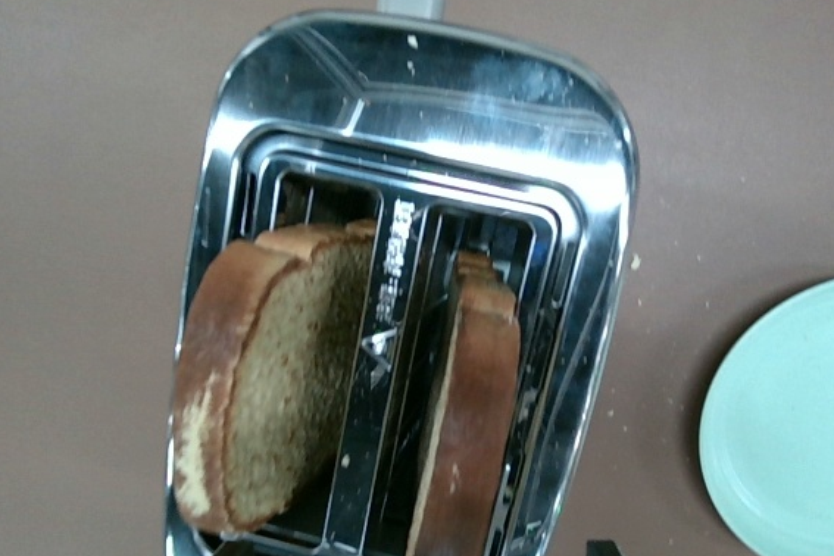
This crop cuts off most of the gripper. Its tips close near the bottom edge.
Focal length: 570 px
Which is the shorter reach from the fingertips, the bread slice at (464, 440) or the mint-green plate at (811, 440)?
the bread slice
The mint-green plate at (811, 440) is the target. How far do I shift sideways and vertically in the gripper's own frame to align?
23.5 cm to the right, then 2.1 cm down
